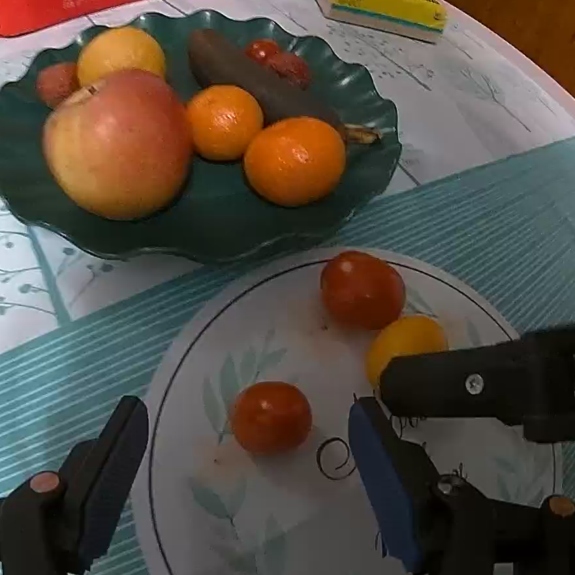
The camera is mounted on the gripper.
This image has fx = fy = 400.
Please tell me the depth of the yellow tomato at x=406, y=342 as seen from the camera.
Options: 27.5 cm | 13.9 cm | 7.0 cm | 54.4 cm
13.9 cm
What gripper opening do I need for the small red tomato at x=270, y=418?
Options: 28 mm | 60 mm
28 mm
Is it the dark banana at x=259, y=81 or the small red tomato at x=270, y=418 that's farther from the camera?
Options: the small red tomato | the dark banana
the dark banana
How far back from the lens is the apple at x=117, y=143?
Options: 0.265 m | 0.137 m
0.137 m
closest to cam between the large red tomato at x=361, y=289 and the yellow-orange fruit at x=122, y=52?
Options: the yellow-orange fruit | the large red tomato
the large red tomato
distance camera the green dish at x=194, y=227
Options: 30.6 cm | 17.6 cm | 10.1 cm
17.6 cm
